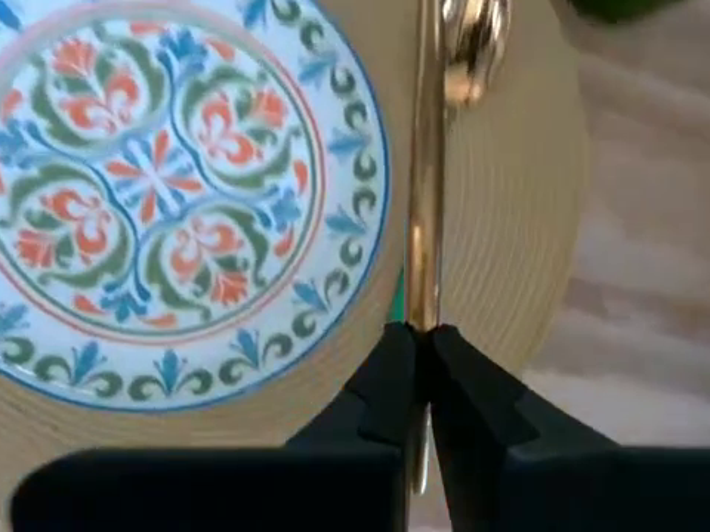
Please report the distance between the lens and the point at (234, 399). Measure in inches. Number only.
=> 8.4
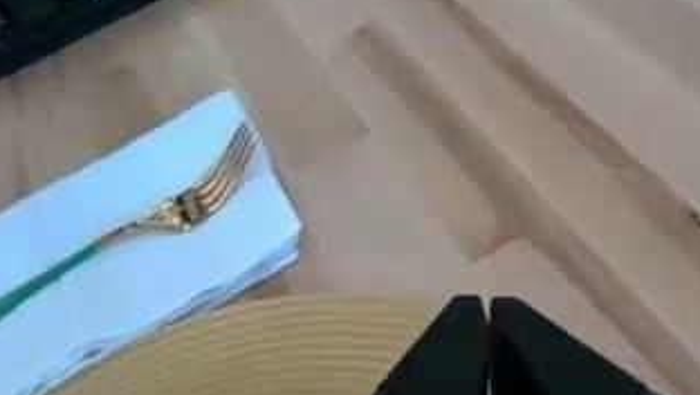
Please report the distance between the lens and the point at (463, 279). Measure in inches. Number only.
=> 11.7
